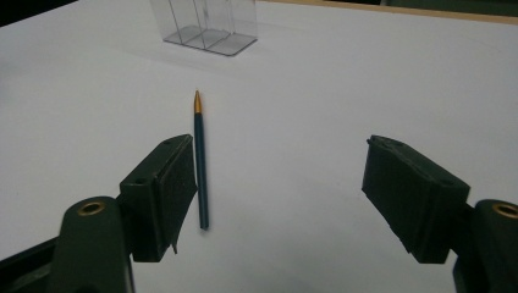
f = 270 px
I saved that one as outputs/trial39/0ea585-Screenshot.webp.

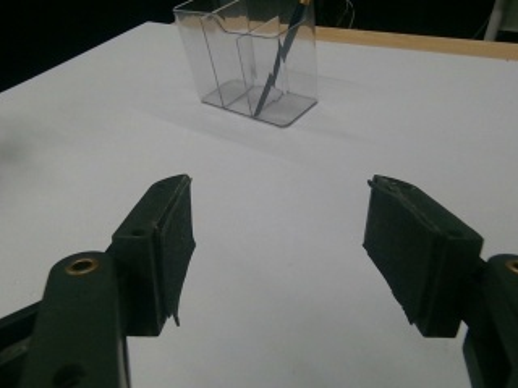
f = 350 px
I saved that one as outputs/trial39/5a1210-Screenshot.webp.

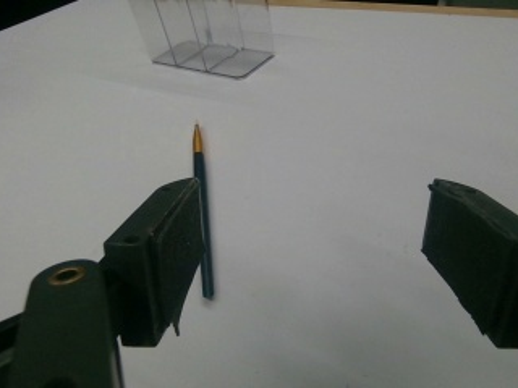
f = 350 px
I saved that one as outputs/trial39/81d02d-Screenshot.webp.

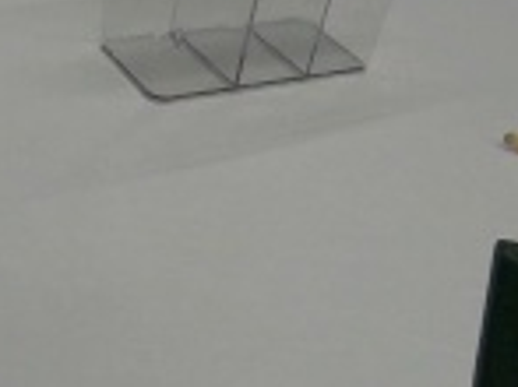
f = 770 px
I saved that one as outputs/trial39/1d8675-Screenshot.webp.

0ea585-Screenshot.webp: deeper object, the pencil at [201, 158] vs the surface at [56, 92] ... The surface at [56, 92].
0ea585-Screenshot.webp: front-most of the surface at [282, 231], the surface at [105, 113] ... The surface at [282, 231].
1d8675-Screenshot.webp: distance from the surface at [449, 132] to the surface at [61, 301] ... 21.8cm.
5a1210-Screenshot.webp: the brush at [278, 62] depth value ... 28.9cm.
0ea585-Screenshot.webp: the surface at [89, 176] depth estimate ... 19.6cm.
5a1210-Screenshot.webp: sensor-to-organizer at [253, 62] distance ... 30.5cm.
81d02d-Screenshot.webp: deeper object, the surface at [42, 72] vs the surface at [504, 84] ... The surface at [42, 72].
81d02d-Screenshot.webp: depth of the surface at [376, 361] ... 13.2cm.
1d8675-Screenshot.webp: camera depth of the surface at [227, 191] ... 30.1cm.
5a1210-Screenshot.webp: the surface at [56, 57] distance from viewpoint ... 82.1cm.
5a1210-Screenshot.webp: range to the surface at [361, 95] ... 35.7cm.
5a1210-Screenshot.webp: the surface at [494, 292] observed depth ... 6.5cm.
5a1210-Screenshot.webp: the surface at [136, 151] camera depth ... 35.1cm.
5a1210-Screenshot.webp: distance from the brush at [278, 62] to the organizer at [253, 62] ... 2.6cm.
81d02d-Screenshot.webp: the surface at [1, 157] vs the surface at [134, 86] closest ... The surface at [1, 157].
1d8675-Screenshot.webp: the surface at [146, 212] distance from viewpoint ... 27.9cm.
